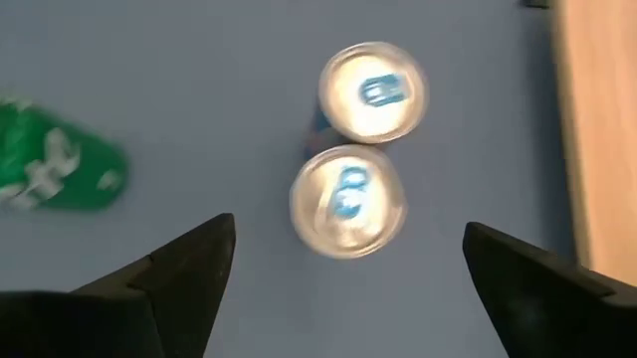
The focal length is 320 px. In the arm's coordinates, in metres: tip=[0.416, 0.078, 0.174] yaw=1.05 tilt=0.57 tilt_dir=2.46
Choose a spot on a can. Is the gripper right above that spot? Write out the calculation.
Can: pixel (348, 203)
Where the gripper would land: (336, 239)
Offset right in the picture ≈ 0.006 m
Offset up in the picture ≈ 0.016 m
Picture right, in the arm's axes = (cos(yaw), sin(yaw)) = (cos(1.05), sin(1.05)) = (0.498, 0.867)
Picture up, in the arm's axes = (-sin(yaw), cos(yaw)) = (-0.867, 0.498)
Move = offset right · picture right + offset up · picture up = 0.006 · (0.498, 0.867) + 0.016 · (-0.867, 0.498) = (-0.011, 0.013) m
Goal = tip + move = (0.416, 0.078) + (-0.011, 0.013) = (0.405, 0.091) m
Length of the move = √((-0.011)² + 0.013²) = 0.017 m
Lined up (within 0.02 m)? 0.017 < 0.02, so yes
